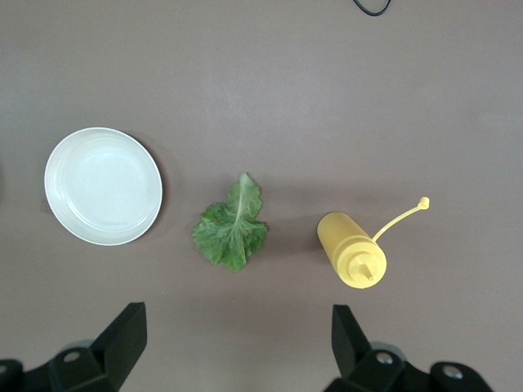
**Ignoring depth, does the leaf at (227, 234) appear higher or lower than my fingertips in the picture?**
higher

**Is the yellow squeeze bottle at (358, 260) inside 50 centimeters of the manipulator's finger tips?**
yes

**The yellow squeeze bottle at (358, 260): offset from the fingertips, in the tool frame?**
12.7 centimeters right, 4.2 centimeters down, 21.2 centimeters forward

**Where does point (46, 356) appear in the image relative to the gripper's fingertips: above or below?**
below

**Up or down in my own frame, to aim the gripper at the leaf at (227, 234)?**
down

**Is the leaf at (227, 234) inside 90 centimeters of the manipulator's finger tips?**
yes

